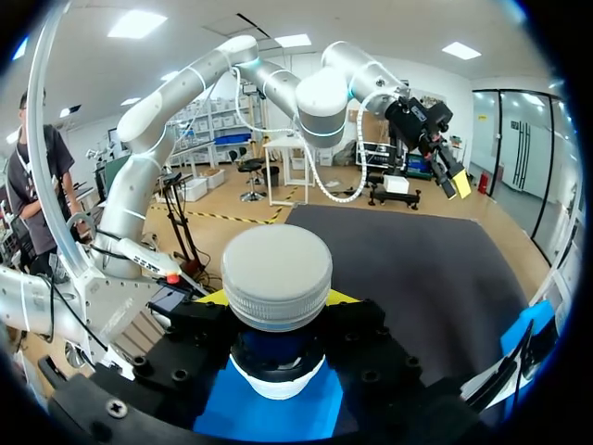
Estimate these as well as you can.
Q: How far away from the viewer does the spot at pixel x=390, y=159 sit (metres)? Round it. Answer in a sentence.
A: From the lens, the spot at pixel x=390, y=159 is about 2.2 m away.
Q: depth of the spot at pixel x=238, y=230
Report lengths in metres. Round it. Answer in a sentence.
A: The spot at pixel x=238, y=230 appears at a camera distance of 1.9 m.
Q: Say which is more distant from the camera: the spot at pixel x=212, y=173 or the grey cap at x=278, y=272. Answer in a sentence.
A: Of the spot at pixel x=212, y=173 and the grey cap at x=278, y=272, the one sitting further away is the spot at pixel x=212, y=173.
Q: Which is nearer to the camera, would you say: the spot at pixel x=440, y=118 or the spot at pixel x=210, y=242? Answer in a sentence.
A: Of the spot at pixel x=440, y=118 and the spot at pixel x=210, y=242, nearest the camera position is the spot at pixel x=440, y=118.
Q: The spot at pixel x=391, y=90 or the spot at pixel x=223, y=242: which one is farther away from the camera? Answer in a sentence.
A: Checking the spot at pixel x=391, y=90 against the spot at pixel x=223, y=242, the farther from the camera turns out to be the spot at pixel x=223, y=242.
